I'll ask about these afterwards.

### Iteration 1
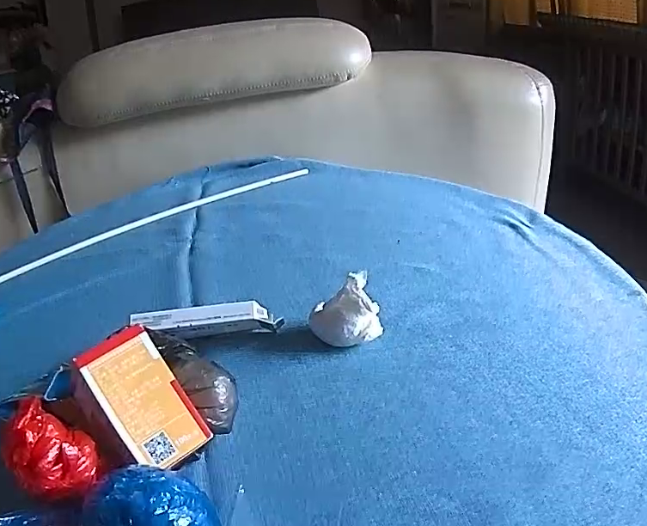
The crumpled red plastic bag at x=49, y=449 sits 23.2 cm from the camera.

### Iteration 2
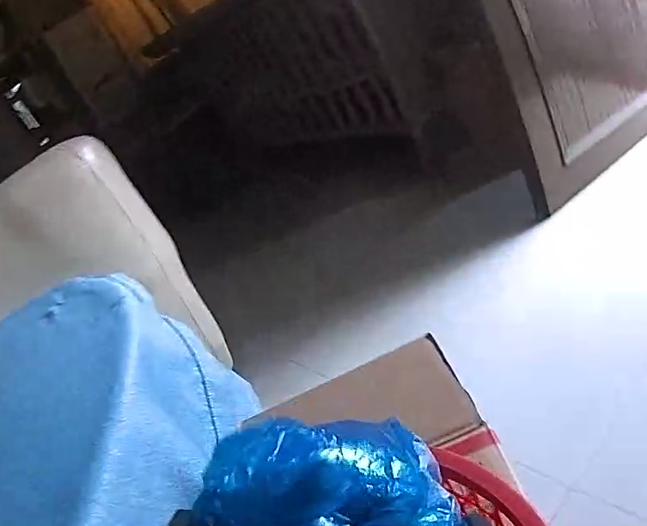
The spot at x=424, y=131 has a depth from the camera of 182.8 cm.
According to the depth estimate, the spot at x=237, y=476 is 10.0 cm from the camera.
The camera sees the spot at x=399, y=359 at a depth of 49.5 cm.

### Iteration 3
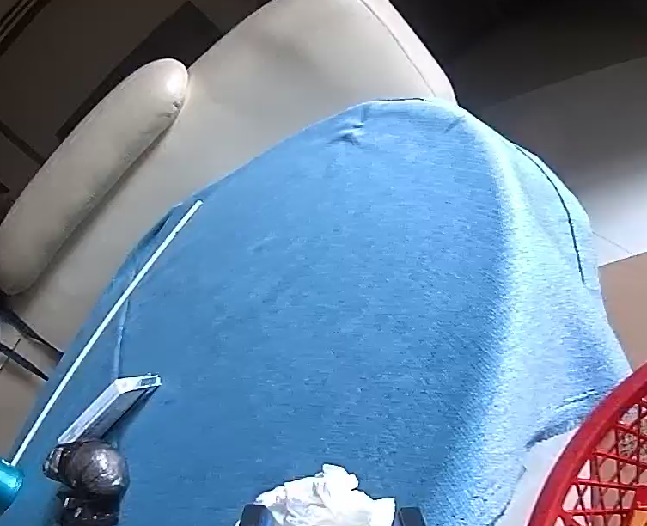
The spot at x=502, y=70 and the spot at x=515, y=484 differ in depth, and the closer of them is the spot at x=515, y=484.
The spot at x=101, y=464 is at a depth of 35.7 cm.

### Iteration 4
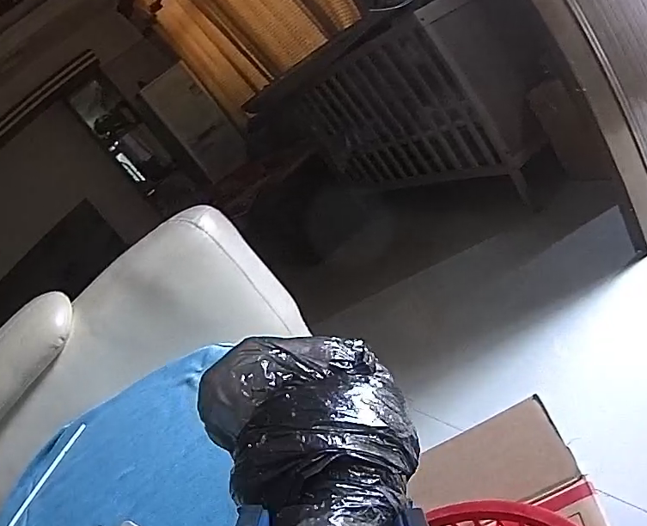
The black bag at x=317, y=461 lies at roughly 11.9 cm from the camera.
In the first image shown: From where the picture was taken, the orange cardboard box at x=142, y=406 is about 27.0 cm away.
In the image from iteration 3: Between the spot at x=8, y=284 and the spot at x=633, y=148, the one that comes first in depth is the spot at x=8, y=284.
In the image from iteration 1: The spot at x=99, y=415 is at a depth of 26.3 cm.
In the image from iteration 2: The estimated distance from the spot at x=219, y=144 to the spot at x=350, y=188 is 98.9 cm.
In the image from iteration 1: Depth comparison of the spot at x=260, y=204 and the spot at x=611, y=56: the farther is the spot at x=611, y=56.
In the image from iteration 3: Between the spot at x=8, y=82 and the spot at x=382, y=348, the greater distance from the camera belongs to the spot at x=8, y=82.
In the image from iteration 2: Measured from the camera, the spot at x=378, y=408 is 45.1 cm away.
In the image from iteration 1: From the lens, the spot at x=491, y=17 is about 407.6 cm away.
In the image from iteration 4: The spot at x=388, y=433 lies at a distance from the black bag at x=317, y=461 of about 2.1 cm.
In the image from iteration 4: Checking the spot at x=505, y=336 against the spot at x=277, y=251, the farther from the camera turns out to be the spot at x=277, y=251.
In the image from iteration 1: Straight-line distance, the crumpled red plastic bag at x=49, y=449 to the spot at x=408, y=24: 480.5 cm.
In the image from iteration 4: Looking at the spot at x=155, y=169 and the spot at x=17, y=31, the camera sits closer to the spot at x=17, y=31.
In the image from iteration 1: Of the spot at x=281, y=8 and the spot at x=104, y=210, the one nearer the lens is the spot at x=104, y=210.
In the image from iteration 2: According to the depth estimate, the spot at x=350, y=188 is 207.3 cm from the camera.
